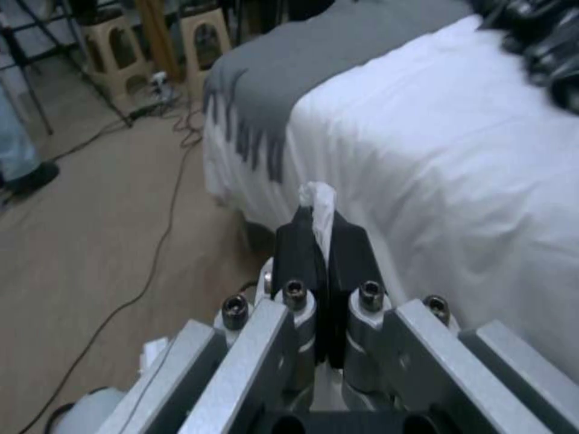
So how far away from us is the surface at (247,235) in this picture? Use meters. -> roughly 1.22 meters
